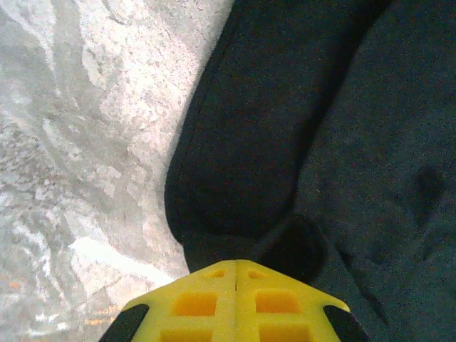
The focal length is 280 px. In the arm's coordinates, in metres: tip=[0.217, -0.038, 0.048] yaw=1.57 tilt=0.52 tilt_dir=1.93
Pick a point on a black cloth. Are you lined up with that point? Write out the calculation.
Black cloth: pixel (321, 128)
Going straight down, the gripper lands at: (208, 245)
Error right in the image ≈ 0.063 m
Error up in the image ≈ 0.042 m
Image right, in the arm's axes = (cos(yaw), sin(yaw)) = (cos(1.57), sin(1.57)) = (0.001, 1.000)
Image up, in the arm's axes = (-sin(yaw), cos(yaw)) = (-1.000, 0.001)
Move = error right × image right + error up × image up = 0.063 × (0.001, 1.000) + 0.042 × (-1.000, 0.001) = (-0.042, 0.063) m
New position = tip + move = (0.217, -0.038) + (-0.042, 0.063) = (0.175, 0.025) m
Distance to move = √((-0.042)² + 0.063²) = 0.076 m
Lined up (within 0.02 m)? 0.076 ≥ 0.02, so no
